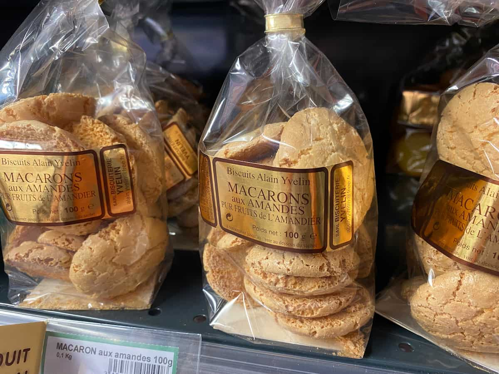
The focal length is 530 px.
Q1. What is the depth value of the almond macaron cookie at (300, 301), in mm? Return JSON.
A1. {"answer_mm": 269}

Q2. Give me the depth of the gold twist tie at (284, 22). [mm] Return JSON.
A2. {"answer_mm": 270}

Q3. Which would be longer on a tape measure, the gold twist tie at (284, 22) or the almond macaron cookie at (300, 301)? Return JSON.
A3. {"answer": "almond macaron cookie"}

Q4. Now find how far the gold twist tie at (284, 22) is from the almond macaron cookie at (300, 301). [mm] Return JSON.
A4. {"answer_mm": 142}

